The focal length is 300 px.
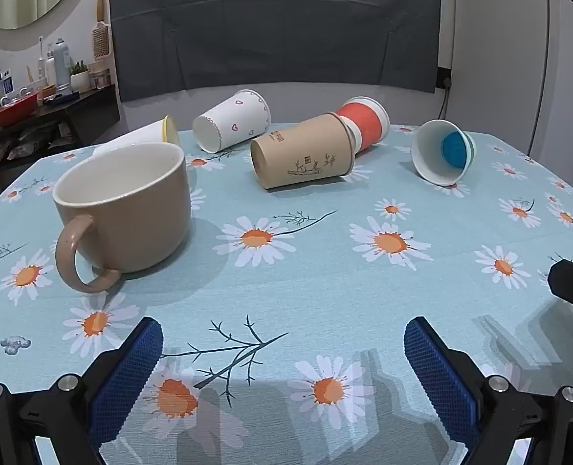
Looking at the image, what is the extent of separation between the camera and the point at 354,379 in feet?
0.445

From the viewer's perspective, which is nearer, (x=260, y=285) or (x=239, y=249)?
(x=260, y=285)

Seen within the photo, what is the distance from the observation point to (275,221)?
25.1 cm

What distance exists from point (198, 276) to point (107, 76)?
3.170ft

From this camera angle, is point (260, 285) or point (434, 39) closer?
point (260, 285)

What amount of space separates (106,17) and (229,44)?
1.485 ft

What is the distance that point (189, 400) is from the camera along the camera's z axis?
12.3cm

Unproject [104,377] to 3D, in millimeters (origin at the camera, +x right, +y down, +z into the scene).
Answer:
(-51, 41, 66)

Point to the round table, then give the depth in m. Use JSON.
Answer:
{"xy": [332, 289], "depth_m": 0.188}

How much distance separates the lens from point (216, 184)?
30.5 cm

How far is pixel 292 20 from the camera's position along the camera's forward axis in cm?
79.6

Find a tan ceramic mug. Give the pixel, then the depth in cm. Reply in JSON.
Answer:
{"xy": [126, 211], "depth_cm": 15.1}

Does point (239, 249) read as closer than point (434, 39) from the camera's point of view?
Yes

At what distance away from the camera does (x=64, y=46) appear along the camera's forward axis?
26.03 inches

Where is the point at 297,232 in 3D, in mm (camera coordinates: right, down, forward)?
(9, 0, 238)

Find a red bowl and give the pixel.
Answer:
[14,111]

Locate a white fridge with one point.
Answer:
(522, 64)

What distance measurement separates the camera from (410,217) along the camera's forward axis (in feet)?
0.853

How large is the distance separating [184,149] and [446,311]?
0.374 meters

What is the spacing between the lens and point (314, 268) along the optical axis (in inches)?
8.03

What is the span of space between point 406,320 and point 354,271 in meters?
0.051
